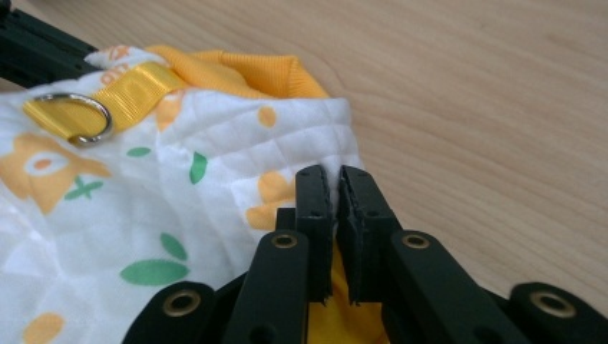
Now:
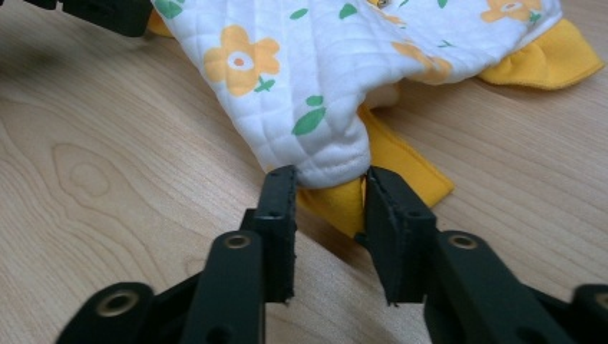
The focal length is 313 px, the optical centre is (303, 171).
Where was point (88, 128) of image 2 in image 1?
hidden
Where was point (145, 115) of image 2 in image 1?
hidden
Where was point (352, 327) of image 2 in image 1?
out of view
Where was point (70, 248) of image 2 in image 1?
hidden
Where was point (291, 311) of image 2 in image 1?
out of view
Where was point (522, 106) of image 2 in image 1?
out of view
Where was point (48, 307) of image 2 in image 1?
out of view
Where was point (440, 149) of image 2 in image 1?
[534, 209]
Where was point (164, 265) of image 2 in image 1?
hidden
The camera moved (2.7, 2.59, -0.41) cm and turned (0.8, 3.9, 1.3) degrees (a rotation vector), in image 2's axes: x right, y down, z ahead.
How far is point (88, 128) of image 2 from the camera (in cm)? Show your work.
Match in image 1: hidden, so can't triangulate
Depth by eye ≈ 15.8 cm
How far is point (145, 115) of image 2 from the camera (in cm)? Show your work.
Match in image 1: hidden, so can't triangulate
Depth by eye ≈ 16.1 cm
